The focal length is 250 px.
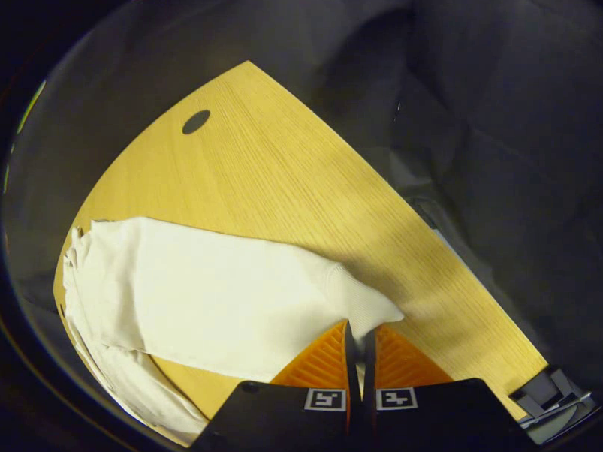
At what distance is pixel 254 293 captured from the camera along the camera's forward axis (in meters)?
0.20

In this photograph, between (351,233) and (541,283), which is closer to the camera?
(351,233)

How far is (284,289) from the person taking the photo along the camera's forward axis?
0.629 feet

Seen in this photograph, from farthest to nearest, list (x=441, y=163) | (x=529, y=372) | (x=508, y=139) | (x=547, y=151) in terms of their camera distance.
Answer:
(x=441, y=163) > (x=508, y=139) > (x=547, y=151) > (x=529, y=372)

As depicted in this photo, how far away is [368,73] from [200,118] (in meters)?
0.40

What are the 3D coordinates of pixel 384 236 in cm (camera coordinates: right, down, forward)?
(6.6, 1.0, 18.5)

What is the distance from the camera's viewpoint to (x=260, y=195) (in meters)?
0.24

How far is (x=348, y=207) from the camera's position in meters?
0.21

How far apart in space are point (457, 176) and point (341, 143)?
393 mm

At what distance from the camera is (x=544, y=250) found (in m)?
0.28

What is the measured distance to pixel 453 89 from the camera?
12.43 inches

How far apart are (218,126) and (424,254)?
32.8 centimetres

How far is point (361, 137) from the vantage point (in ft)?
2.26

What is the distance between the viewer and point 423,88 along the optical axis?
1.332 feet

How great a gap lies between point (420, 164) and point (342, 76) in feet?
1.18

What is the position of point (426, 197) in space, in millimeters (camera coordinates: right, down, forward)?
(381, -102, 664)

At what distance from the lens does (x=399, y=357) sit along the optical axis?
0.300 feet

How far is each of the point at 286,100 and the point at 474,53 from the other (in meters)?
0.32

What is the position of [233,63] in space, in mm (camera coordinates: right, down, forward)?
(-169, -366, 374)

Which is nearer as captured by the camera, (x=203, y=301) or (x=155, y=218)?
(x=203, y=301)

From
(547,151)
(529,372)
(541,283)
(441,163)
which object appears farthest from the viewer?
(441,163)

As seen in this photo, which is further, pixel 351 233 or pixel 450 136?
pixel 450 136

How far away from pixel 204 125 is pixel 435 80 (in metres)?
0.45
